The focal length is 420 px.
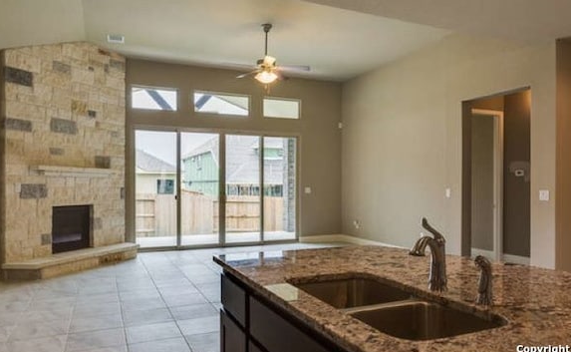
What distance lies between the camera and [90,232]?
6786 mm

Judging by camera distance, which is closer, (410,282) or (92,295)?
(410,282)

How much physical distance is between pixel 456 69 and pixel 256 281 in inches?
215

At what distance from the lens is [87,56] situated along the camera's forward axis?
6734 mm

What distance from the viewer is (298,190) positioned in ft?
28.8

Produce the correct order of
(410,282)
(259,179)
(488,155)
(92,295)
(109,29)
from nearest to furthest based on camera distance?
1. (410,282)
2. (92,295)
3. (109,29)
4. (488,155)
5. (259,179)

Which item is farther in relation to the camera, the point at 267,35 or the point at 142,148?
the point at 142,148

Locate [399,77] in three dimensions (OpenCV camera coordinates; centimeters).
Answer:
(203, -176, 747)

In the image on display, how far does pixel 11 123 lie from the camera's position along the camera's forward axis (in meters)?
5.54

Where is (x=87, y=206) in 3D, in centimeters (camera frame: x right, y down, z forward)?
(-322, 50, 679)

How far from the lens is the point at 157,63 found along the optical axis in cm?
765

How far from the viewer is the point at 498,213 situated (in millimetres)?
6819

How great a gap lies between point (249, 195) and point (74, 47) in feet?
13.1

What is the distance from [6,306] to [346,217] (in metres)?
6.29

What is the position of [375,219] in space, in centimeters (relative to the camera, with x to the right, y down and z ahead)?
(173, 85, 812)

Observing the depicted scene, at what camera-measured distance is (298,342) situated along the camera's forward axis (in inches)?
55.1

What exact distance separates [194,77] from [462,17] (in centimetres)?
515

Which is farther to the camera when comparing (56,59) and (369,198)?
(369,198)

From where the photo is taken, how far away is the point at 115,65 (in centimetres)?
720

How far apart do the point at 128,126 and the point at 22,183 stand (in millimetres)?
2184

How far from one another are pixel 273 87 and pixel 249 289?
7.05 m

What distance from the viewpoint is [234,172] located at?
8.28 m

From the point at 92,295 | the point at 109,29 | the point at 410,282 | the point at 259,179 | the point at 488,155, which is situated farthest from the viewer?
the point at 259,179
